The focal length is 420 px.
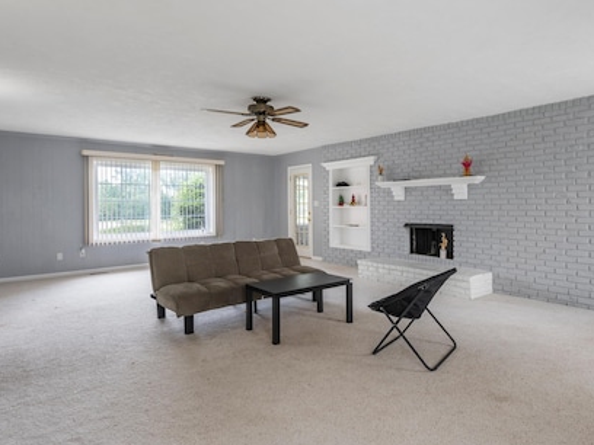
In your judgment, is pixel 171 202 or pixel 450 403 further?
pixel 171 202

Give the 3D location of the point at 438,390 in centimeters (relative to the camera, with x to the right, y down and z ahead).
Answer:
(92, 107, 267)

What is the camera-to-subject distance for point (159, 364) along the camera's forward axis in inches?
132

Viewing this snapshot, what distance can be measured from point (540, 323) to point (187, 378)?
10.8ft

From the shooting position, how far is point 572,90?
4.13m

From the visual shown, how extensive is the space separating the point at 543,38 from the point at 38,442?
3.97 m

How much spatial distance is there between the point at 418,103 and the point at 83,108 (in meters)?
4.05

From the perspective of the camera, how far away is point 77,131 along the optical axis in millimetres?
7040

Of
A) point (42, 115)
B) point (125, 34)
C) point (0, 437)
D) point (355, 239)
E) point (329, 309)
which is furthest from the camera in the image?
point (355, 239)

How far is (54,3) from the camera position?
2.63 metres

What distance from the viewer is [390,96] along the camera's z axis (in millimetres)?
4581

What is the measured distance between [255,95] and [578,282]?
164 inches

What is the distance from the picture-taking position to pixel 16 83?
442 centimetres

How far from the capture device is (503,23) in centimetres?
264

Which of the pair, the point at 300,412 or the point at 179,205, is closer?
the point at 300,412

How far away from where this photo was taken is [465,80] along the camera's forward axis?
12.8 ft

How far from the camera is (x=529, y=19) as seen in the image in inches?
100

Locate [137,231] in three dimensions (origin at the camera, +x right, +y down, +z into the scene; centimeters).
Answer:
(-293, 16, 840)

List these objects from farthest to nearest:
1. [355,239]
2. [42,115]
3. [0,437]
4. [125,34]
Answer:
[355,239] → [42,115] → [125,34] → [0,437]

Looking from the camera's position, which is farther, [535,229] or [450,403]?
[535,229]

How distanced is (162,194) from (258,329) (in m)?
5.26

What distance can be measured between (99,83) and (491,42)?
3.63 meters

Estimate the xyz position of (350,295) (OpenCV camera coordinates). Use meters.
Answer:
(0.55, 0.72, 4.22)
